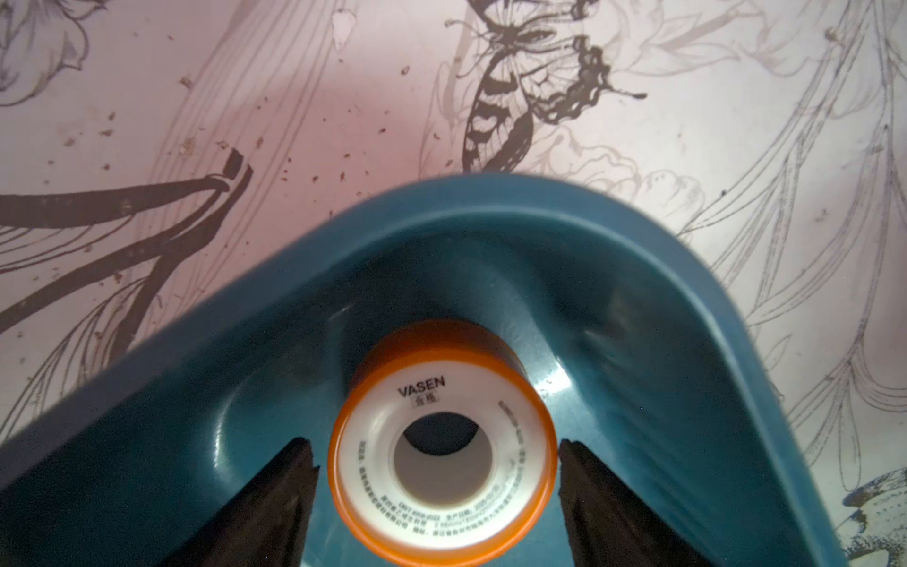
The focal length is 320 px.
> How far ahead of your fingertips is the white-faced roll, counting only the way the gripper faces in millimeters? Roughly is fine.
16 millimetres
> sideways offset the white-faced roll vs gripper
In millimeters, please. Roughly is fine.
Right by 4 millimetres
